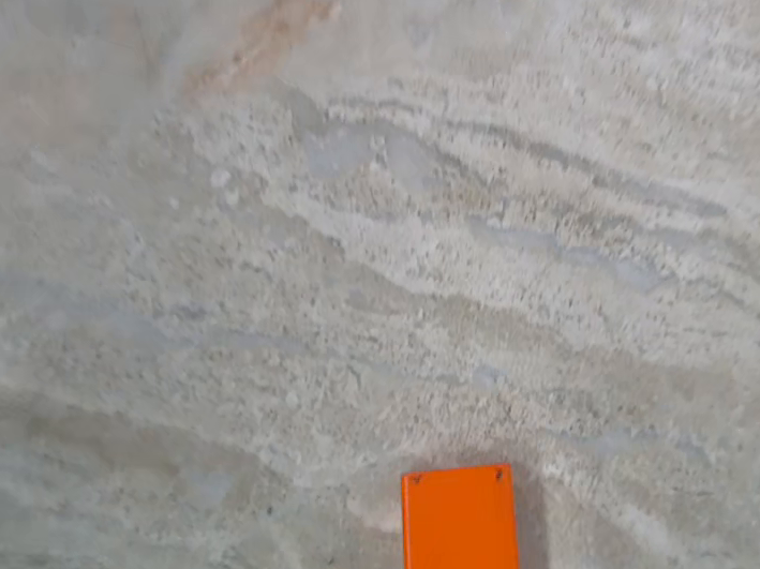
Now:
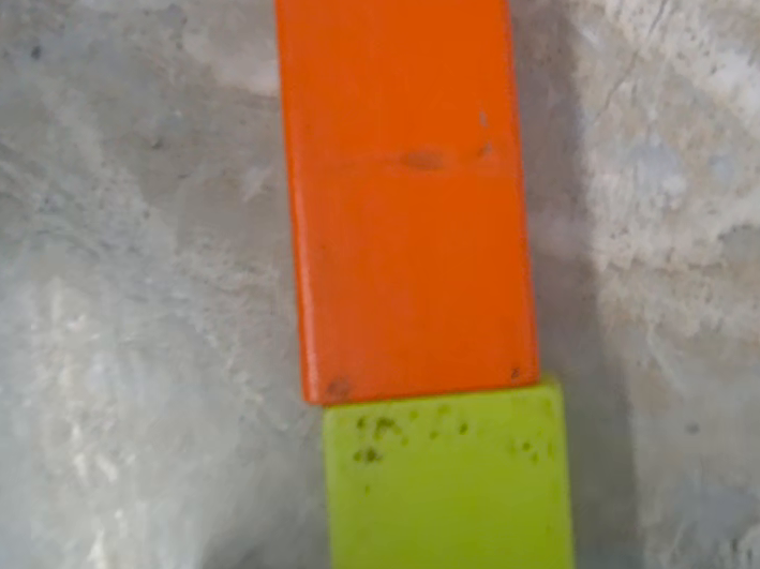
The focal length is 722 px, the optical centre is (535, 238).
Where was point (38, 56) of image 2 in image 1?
[270, 513]
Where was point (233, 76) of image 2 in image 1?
[372, 522]
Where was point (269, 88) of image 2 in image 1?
[392, 530]
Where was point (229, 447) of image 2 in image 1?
out of view
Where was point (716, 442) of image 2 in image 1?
out of view
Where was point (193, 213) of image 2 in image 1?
out of view
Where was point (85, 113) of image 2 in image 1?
[293, 545]
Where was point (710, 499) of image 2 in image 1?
out of view
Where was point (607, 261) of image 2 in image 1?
out of view
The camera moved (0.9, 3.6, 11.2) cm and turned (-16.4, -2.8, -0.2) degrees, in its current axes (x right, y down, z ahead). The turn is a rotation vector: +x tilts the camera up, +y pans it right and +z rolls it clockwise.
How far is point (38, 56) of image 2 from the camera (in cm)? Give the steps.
Same point in image 1: (270, 513)
Lens distortion: small, but non-square pixels can throw off triangulation
Depth by eye ≈ 10.4 cm
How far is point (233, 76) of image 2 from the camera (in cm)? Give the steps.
Same point in image 1: (372, 522)
Lens distortion: small, but non-square pixels can throw off triangulation
Depth by eye ≈ 10.5 cm
